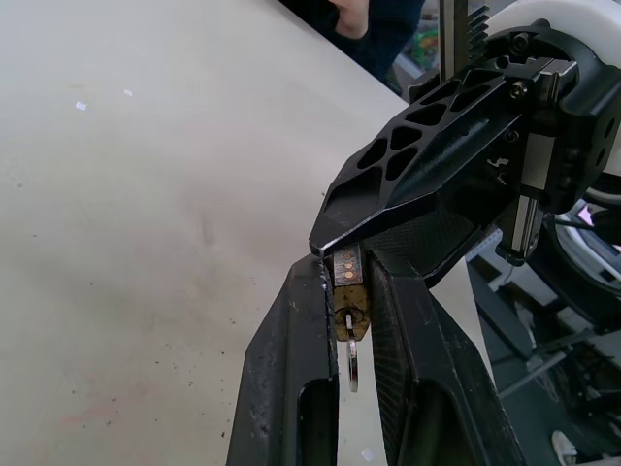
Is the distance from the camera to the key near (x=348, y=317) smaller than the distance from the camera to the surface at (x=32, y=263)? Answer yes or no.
Yes.
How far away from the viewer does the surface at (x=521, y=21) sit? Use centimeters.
The camera is 12.7 cm from the surface at (x=521, y=21).
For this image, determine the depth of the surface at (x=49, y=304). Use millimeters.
About 120 mm.
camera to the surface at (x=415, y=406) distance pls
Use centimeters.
Somewhere near 6.0 cm.
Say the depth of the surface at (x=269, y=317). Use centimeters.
Around 7.3 cm.
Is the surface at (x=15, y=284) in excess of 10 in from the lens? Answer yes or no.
No.
